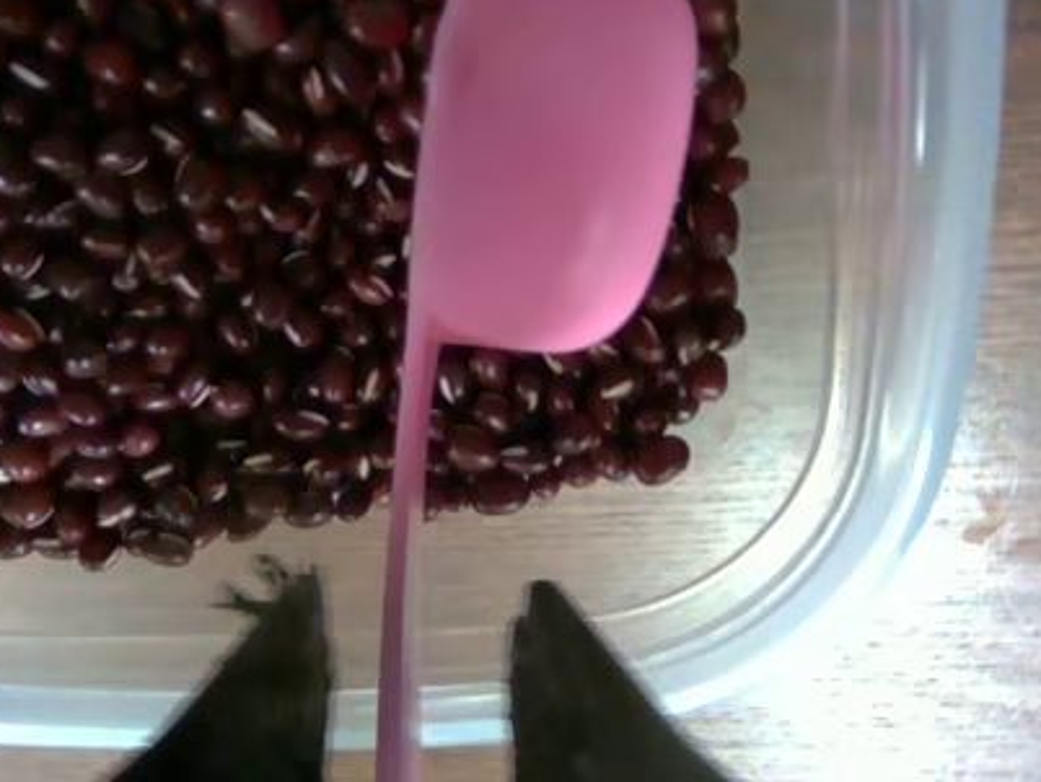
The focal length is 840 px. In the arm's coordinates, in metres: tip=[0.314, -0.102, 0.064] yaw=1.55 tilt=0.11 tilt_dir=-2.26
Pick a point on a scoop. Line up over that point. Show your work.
Scoop: pixel (560, 84)
Going straight down, the gripper lands at: (448, 485)
Gap right in the picture ≈ 0.013 m
Gap up in the picture ≈ 0.057 m
Picture right, in the arm's axes = (cos(yaw), sin(yaw)) = (cos(1.55), sin(1.55)) = (0.021, 1.000)
Picture up, in the arm's axes = (-sin(yaw), cos(yaw)) = (-1.000, 0.021)
Move = gap right · picture right + gap up · picture up = 0.013 · (0.021, 1.000) + 0.057 · (-1.000, 0.021) = (-0.057, 0.014) m
Target = tip + move = (0.314, -0.102) + (-0.057, 0.014) = (0.257, -0.088) m
Distance to move = √((-0.057)² + 0.014²) = 0.059 m
Lined up before moving (within 0.02 m)? 0.059 ≥ 0.02, so no
